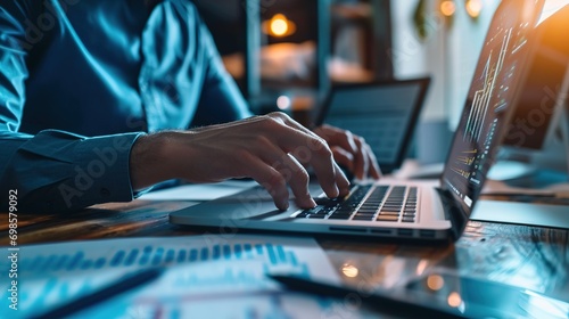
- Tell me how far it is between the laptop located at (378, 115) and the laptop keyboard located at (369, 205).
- 20.1 inches
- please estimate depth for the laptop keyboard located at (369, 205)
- 21.7 inches
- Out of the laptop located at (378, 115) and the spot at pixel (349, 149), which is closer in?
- the spot at pixel (349, 149)
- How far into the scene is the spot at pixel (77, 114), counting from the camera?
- 31.6 inches
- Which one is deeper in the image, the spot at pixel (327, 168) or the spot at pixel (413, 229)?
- the spot at pixel (327, 168)
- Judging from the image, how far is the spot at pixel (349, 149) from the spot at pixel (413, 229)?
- 14.7 inches
